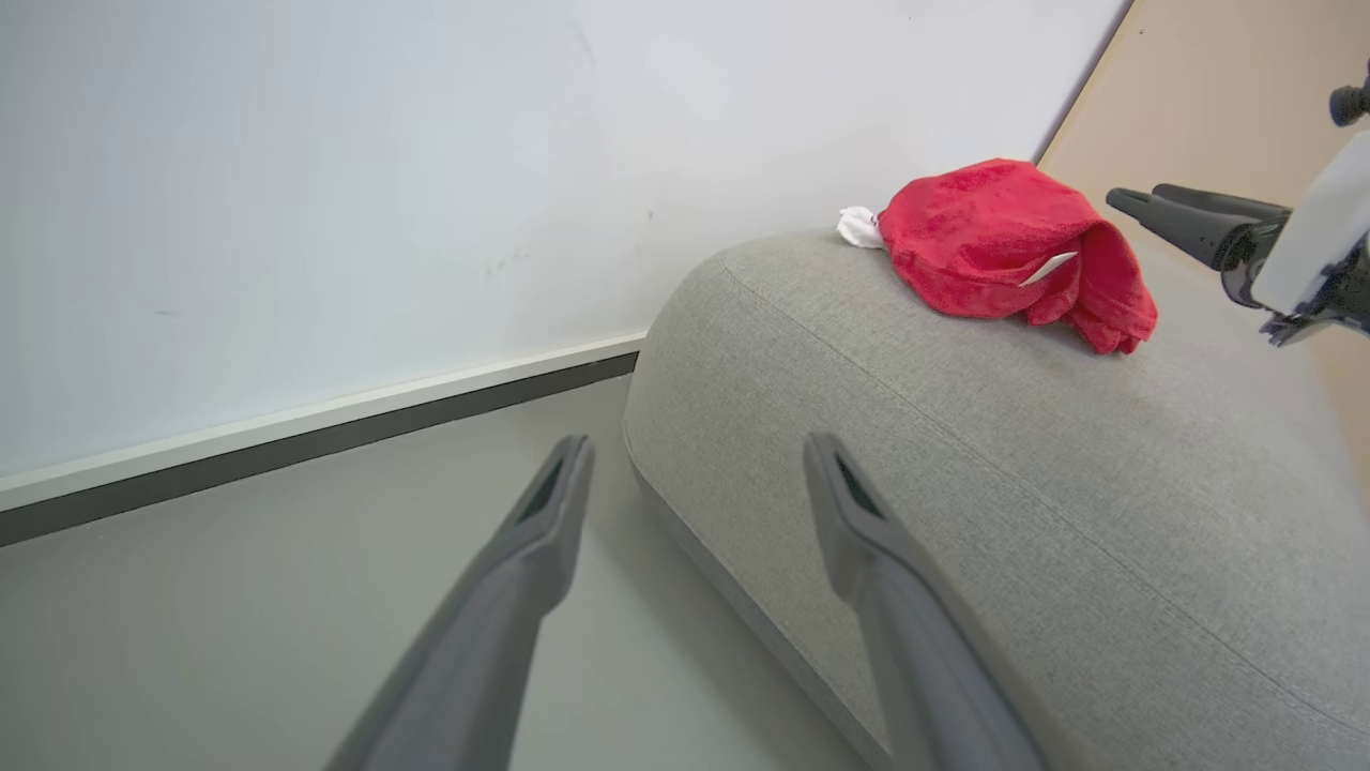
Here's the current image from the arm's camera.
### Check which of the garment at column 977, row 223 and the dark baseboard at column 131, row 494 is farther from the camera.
My answer is the dark baseboard.

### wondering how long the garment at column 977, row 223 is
I'd say 193 millimetres.

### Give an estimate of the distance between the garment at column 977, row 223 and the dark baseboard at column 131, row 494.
769 millimetres

